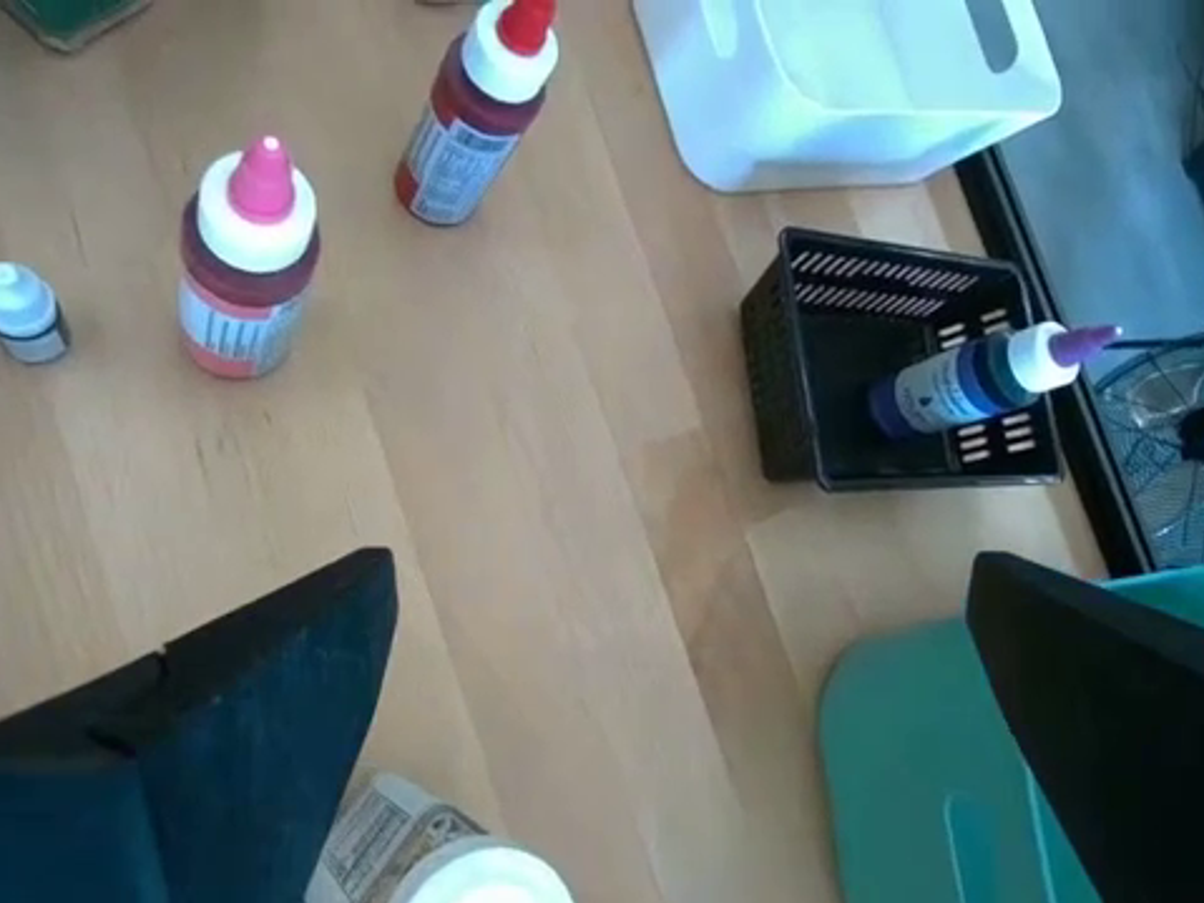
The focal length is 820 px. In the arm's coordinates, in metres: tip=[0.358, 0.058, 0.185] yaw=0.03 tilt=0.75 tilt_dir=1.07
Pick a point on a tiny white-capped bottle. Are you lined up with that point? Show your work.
Tiny white-capped bottle: at (18, 303)
Where the gripper would land if lowered vertically: (397, 640)
Gap right in the picture ≈ -0.118 m
Gap up in the picture ≈ 0.087 m
Picture right, in the arm's axes = (cos(yaw), sin(yaw)) = (cos(0.03), sin(0.03)) = (1.000, 0.030)
Picture up, in the arm's axes = (-sin(yaw), cos(yaw)) = (-0.030, 1.000)
Move = gap right × picture right + gap up × picture up = -0.118 × (1.000, 0.030) + 0.087 × (-0.030, 1.000) = (-0.121, 0.083) m
Target = tip + move = (0.358, 0.058) + (-0.121, 0.083) = (0.237, 0.141) m
Length of the move = √((-0.121)² + 0.083²) = 0.147 m
Lined up (within 0.02 m)? 0.147 ≥ 0.02, so no
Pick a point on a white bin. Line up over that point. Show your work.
White bin: at (772, 96)
Where the gripper would land if lowered vertically: (397, 640)
Gap right in the picture ≈ 0.121 m
Gap up in the picture ≈ 0.216 m
Picture right, in the arm's axes = (cos(yaw), sin(yaw)) = (cos(0.03), sin(0.03)) = (1.000, 0.030)
Picture up, in the arm's axes = (-sin(yaw), cos(yaw)) = (-0.030, 1.000)
Move = gap right × picture right + gap up × picture up = 0.121 × (1.000, 0.030) + 0.216 × (-0.030, 1.000) = (0.115, 0.220) m
Target = tip + move = (0.358, 0.058) + (0.115, 0.220) = (0.473, 0.278) m
Length of the move = √(0.115² + 0.220²) = 0.248 m
Already lined up (within 0.02 m)? 0.248 ≥ 0.02, so no
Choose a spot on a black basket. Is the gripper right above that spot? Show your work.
Black basket: at (860, 305)
Where the gripper would land if lowered vertically: (397, 640)
Gap right in the picture ≈ 0.215 m
Gap up in the picture ≈ 0.169 m
Picture right, in the arm's axes = (cos(yaw), sin(yaw)) = (cos(0.03), sin(0.03)) = (1.000, 0.030)
Picture up, in the arm's axes = (-sin(yaw), cos(yaw)) = (-0.030, 1.000)
Move = gap right × picture right + gap up × picture up = 0.215 × (1.000, 0.030) + 0.169 × (-0.030, 1.000) = (0.210, 0.175) m
Target = tip + move = (0.358, 0.058) + (0.210, 0.175) = (0.568, 0.233) m
Length of the move = √(0.210² + 0.175²) = 0.273 m
Lined up (within 0.02 m)? 0.273 ≥ 0.02, so no
